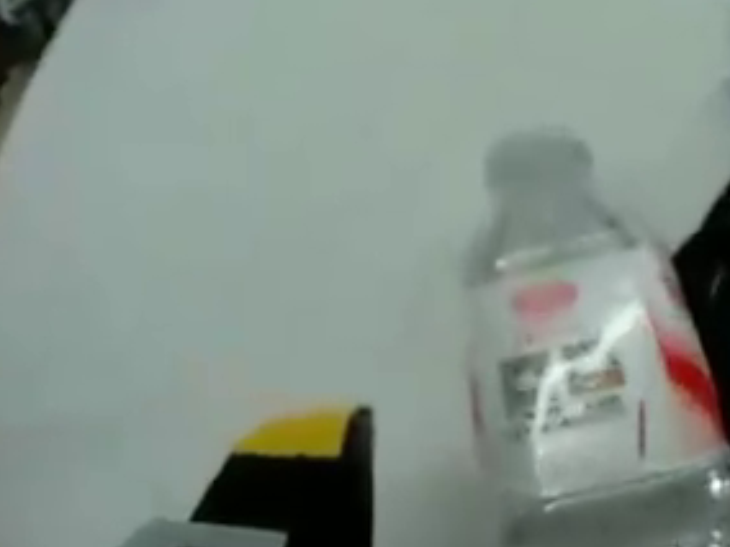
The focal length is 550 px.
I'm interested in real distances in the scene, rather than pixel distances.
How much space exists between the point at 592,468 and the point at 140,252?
0.230m

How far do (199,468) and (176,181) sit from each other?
148 mm

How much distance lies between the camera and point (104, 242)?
0.274 m

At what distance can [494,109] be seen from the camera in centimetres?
21.5

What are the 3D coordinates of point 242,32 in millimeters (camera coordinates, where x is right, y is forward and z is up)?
(-90, 334, 151)

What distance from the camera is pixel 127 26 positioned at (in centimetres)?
43.5

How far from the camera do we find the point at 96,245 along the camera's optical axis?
27.6cm

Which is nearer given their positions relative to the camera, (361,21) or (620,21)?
(620,21)

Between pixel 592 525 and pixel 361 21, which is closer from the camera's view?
pixel 592 525

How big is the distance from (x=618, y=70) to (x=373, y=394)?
16.3cm

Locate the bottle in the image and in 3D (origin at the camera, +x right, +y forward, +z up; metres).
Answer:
[602, 463], at (0.041, 0.092, -0.037)

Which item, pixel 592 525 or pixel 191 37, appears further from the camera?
pixel 191 37

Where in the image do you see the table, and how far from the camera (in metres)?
(307, 68), 0.281 metres

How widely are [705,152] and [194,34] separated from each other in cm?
34.6

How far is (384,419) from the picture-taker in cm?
16.9

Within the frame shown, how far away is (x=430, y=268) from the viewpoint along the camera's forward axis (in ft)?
0.620

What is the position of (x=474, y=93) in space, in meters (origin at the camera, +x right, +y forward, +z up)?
(0.046, 0.224, 0.078)

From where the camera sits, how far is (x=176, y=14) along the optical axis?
401mm

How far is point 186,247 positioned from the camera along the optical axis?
0.802 ft
